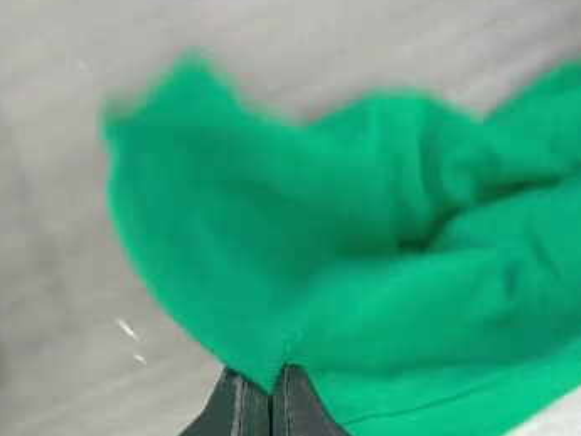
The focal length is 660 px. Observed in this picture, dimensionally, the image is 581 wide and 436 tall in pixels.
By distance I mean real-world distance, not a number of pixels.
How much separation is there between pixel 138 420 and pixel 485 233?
0.203 m

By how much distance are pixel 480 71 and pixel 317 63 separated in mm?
85

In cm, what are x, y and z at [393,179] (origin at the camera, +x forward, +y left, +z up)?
(32.9, -5.0, 1.8)

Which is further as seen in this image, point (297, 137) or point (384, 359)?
point (297, 137)

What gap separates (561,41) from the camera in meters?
0.354

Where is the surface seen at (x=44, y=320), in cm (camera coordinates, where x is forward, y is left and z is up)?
(35.6, 13.5, -5.6)

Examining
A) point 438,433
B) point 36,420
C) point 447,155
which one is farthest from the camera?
point 36,420

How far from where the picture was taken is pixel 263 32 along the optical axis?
366mm

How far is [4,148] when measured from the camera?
36.9 centimetres

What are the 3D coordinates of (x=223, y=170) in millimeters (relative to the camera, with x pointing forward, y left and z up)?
(331, 33, 23)

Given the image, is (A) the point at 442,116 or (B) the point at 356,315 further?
(A) the point at 442,116

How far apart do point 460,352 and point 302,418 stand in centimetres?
21.7

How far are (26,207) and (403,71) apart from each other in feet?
0.711

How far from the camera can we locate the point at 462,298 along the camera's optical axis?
12.02 inches

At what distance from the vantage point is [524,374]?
0.950ft

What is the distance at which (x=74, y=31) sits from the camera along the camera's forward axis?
1.228ft

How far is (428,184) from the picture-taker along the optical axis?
329mm

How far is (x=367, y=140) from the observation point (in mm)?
328

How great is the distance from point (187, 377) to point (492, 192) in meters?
0.183

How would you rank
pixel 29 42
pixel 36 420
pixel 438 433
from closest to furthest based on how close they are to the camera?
pixel 438 433 → pixel 36 420 → pixel 29 42

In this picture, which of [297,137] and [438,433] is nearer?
[438,433]

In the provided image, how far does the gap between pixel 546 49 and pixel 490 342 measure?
0.158 meters

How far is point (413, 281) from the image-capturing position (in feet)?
0.992
